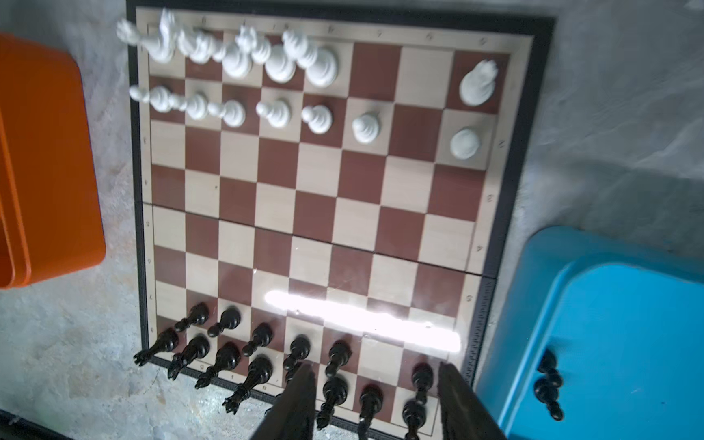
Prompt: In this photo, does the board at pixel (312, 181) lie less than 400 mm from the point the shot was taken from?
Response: Yes

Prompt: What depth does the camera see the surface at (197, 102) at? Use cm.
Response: 20.3 cm

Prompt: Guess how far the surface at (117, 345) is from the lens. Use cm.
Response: 30.8 cm

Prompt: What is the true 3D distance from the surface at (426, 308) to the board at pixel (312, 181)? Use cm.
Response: 11.5 cm

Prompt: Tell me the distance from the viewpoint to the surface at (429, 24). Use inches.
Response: 6.3 in

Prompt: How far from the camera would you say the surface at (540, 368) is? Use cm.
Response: 17.5 cm

